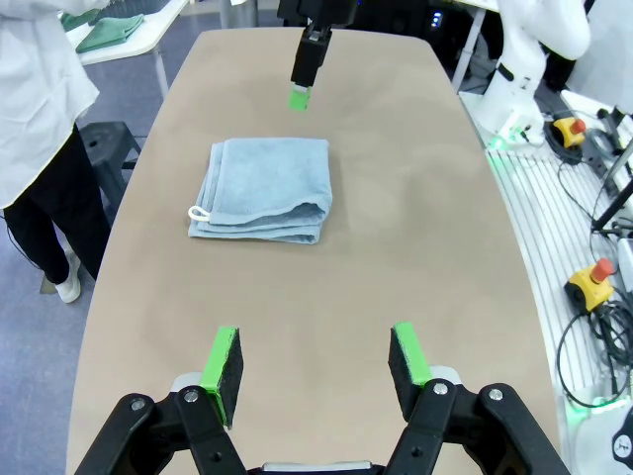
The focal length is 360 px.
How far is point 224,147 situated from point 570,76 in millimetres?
2973

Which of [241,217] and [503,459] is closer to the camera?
[503,459]

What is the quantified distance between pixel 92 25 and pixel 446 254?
1268 mm

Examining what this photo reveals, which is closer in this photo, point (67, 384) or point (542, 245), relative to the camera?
point (542, 245)

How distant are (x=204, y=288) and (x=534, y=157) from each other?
85.5 centimetres

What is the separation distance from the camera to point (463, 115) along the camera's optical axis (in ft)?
2.116

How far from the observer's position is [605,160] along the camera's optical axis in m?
0.784

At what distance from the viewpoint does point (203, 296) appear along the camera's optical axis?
16.36 inches

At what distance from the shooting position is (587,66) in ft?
6.258

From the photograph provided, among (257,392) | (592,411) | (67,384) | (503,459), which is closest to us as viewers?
(503,459)

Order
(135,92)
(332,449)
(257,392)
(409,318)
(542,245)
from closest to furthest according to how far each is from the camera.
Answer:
(332,449), (257,392), (409,318), (542,245), (135,92)

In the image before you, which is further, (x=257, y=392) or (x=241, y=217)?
(x=241, y=217)

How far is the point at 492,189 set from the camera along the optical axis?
21.24 inches

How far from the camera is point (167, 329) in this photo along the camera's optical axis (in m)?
0.389

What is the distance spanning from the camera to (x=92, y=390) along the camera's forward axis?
339 millimetres

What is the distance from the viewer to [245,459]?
319mm

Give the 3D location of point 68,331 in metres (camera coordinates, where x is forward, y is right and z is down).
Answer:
(1.219, -1.025, 0.363)

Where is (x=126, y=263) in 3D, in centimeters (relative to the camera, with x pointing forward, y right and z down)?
(43.2, -25.0, 2.6)

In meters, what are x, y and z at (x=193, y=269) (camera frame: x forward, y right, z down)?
(0.434, -0.153, 0.033)

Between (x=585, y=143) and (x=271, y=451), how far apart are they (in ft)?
3.671

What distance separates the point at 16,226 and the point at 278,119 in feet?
2.906

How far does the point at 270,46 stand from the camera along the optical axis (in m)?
0.745

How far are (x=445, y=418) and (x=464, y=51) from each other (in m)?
1.711
